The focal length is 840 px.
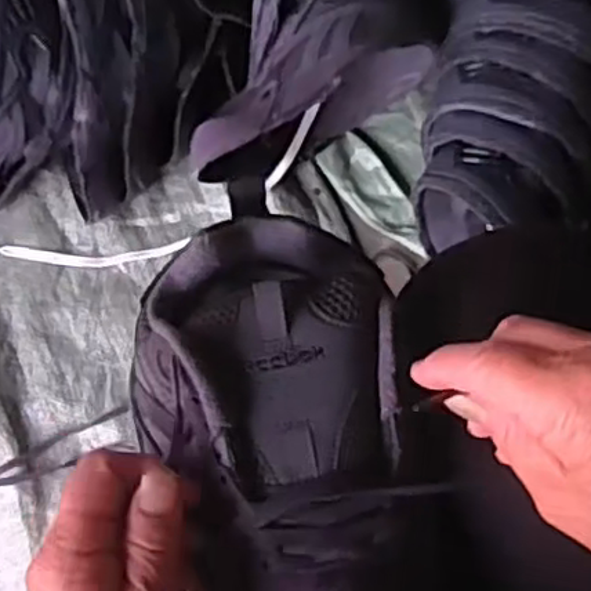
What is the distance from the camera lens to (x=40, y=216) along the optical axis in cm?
86.6

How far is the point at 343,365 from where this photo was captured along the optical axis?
1.118 feet

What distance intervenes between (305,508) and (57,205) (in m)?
0.60

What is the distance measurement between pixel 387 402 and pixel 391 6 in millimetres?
494

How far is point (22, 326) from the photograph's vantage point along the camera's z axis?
0.85 metres

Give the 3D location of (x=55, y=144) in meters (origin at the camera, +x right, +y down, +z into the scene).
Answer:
(-0.200, -0.121, 0.756)

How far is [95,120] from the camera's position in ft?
2.46

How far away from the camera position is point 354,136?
32.35 inches

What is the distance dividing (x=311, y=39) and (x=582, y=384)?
482 millimetres

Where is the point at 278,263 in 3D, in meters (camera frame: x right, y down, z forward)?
(-0.007, -0.012, 0.386)

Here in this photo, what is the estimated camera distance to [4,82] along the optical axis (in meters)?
0.71

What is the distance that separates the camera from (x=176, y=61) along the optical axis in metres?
0.77

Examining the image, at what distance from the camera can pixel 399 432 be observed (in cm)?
33.7

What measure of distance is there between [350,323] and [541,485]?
106mm

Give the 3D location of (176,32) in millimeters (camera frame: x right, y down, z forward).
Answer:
(-97, -210, 757)

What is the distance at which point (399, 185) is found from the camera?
2.631 ft

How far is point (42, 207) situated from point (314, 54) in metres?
0.34

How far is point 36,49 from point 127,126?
0.300ft
